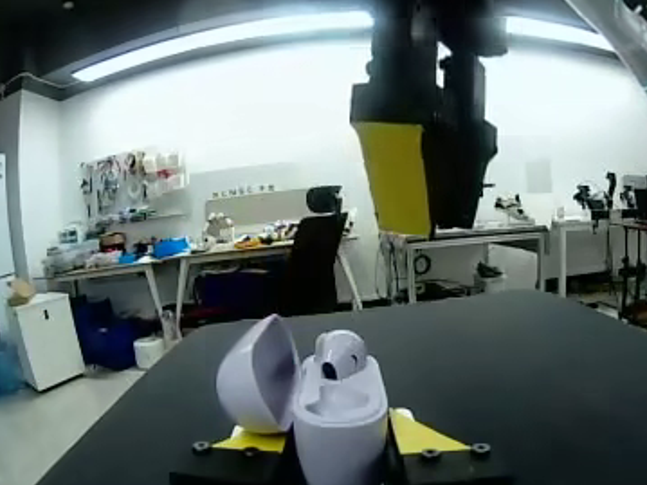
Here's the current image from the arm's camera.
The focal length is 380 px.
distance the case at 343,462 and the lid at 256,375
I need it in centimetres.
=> Estimated: 3.1 cm.
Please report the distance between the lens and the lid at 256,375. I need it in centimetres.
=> Approximately 9.0 cm.
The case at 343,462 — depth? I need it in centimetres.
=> I'd say 8.4 cm.
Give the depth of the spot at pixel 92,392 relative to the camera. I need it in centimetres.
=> I'd say 200.1 cm.
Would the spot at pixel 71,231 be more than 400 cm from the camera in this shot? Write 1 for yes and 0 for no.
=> 0
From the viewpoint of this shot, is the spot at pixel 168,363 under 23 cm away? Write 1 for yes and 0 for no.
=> 0
